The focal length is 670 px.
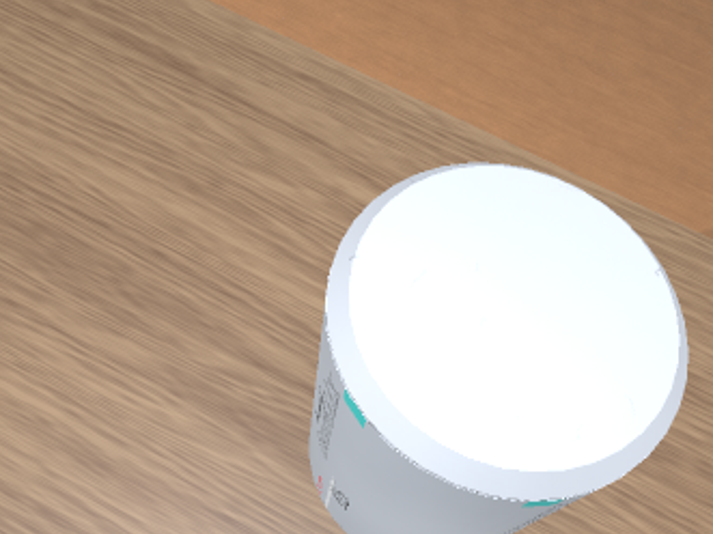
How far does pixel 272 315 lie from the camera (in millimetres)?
244

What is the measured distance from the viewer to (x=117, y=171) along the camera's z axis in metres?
0.269

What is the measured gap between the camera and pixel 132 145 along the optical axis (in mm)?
275

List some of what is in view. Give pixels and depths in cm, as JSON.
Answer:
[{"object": "can", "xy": [487, 360], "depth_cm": 12.2}]

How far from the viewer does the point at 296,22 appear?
1.569 m

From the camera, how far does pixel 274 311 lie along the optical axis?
0.245 meters
